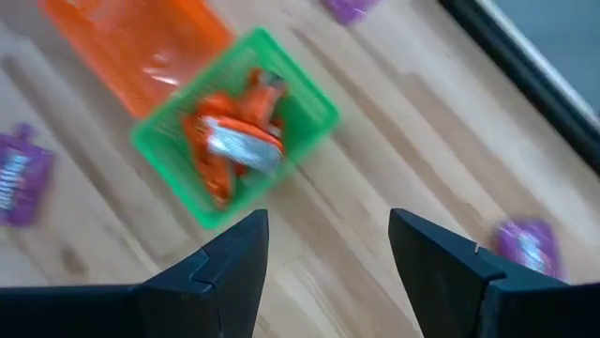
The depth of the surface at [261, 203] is 0.316 m.
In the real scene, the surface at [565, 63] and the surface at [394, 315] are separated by 0.321 m, point to point.
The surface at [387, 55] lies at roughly 0.324 m from the camera.
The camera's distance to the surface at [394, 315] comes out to 0.308 m.
